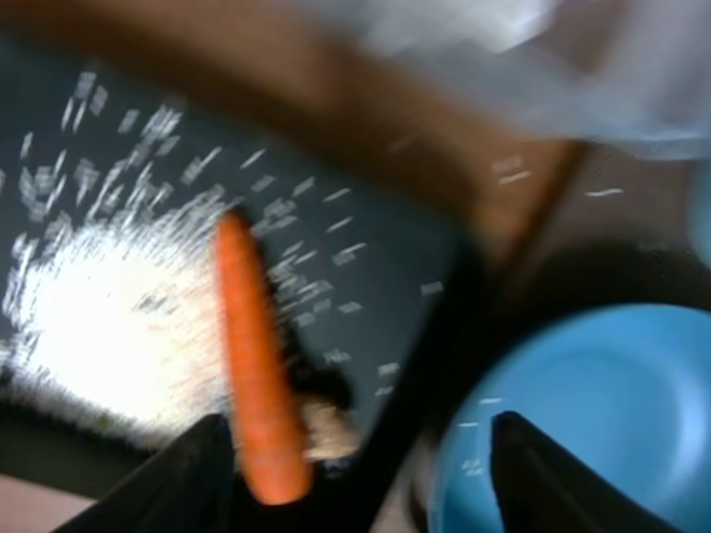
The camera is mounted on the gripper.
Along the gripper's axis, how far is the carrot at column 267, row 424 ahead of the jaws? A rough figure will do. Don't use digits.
Ten centimetres.
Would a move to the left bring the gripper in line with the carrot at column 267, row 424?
Yes.
